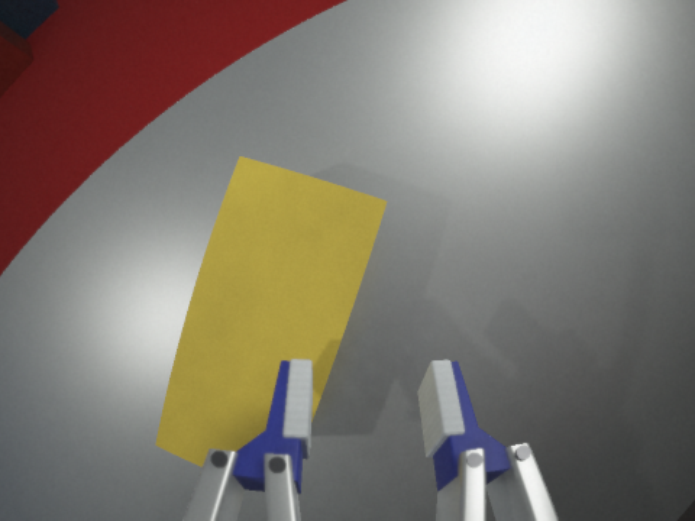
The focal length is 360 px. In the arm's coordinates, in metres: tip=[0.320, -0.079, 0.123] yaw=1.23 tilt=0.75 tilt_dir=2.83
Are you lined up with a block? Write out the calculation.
Block: pixel (265, 303)
Going straight down, the gripper lands at: (357, 337)
Error right in the picture: about -0.036 m
Error up in the picture: about 0.022 m
Picture right, in the arm's axes = (cos(yaw), sin(yaw)) = (cos(1.23), sin(1.23)) = (0.334, 0.942)
Picture up, in the arm's axes = (-sin(yaw), cos(yaw)) = (-0.942, 0.334)
Move = error right * picture right + error up * picture up = -0.036 * (0.334, 0.942) + 0.022 * (-0.942, 0.334) = (-0.033, -0.027) m
Goal = tip + move = (0.320, -0.079) + (-0.033, -0.027) = (0.287, -0.106) m
Length of the move = sqrt((-0.033)^2 + (-0.027)^2) = 0.043 m
Lined up (within 0.02 m)? 0.043 >= 0.02, so no
